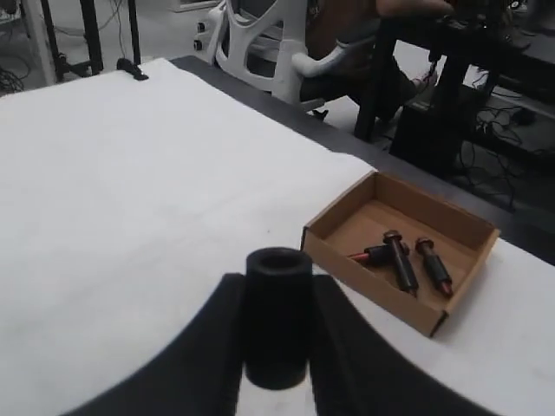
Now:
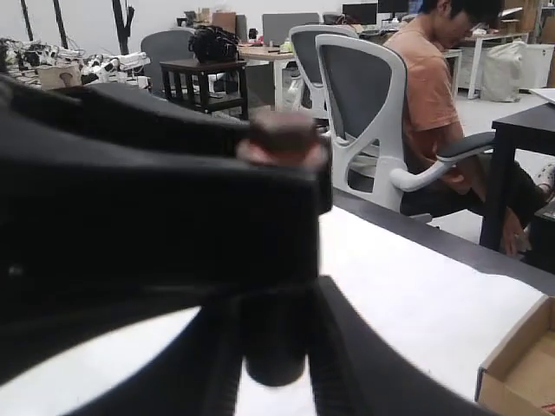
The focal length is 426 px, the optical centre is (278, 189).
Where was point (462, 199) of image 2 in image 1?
[345, 87]
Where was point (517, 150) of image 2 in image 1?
[397, 41]
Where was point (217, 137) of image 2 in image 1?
moved
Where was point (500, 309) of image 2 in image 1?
[338, 182]
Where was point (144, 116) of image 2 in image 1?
moved
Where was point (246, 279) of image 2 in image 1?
moved
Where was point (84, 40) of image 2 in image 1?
out of view
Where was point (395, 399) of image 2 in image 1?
on the gripper
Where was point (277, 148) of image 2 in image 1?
moved
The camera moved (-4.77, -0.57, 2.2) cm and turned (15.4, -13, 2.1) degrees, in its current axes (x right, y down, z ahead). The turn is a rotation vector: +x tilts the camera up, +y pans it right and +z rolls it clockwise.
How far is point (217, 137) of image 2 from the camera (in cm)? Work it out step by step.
In image 1: it moved, so can't triangulate
Depth ~ 11.9 cm
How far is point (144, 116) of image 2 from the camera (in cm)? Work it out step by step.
In image 1: it moved, so can't triangulate
Depth ~ 12.0 cm
